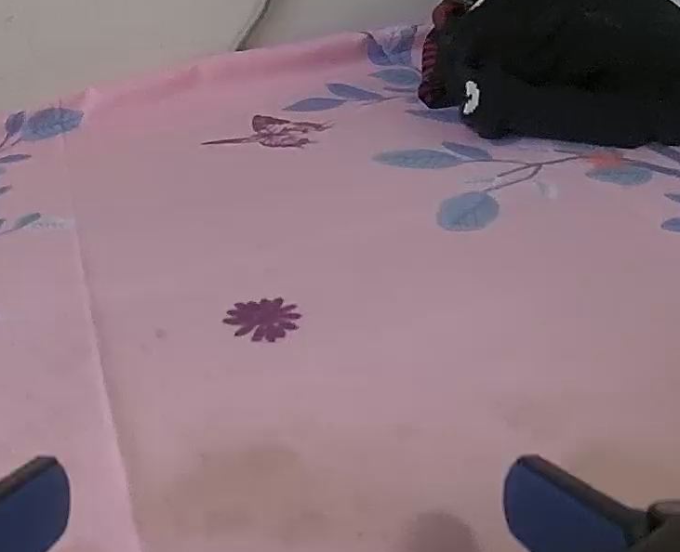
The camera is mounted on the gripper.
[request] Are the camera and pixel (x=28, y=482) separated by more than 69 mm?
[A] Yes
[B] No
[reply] A
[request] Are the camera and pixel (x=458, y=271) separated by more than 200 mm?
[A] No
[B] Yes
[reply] B
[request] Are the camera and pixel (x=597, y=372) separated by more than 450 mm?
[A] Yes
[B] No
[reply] B
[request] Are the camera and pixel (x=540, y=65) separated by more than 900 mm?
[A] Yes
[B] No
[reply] B
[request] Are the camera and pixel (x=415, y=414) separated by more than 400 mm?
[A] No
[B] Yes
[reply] A
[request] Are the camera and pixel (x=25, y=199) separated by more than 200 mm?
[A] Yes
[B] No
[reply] A
